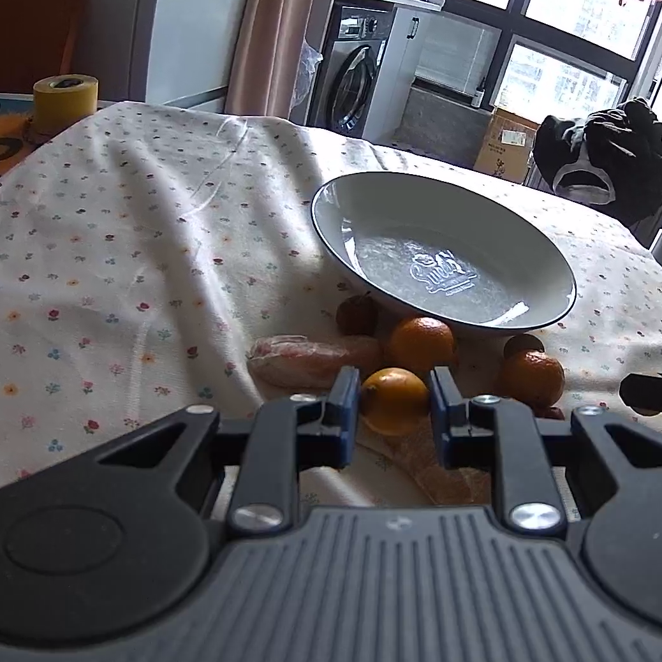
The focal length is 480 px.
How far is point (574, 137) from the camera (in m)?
1.23
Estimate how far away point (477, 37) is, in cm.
260.1
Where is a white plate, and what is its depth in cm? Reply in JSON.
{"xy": [432, 247], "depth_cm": 39.0}
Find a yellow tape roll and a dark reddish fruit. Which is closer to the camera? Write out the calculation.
Yellow tape roll: at (63, 100), depth ≈ 38.6 cm
Dark reddish fruit: at (357, 313), depth ≈ 28.0 cm
Comparison: 28.0 < 38.6
Answer: dark reddish fruit
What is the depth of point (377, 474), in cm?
20.8
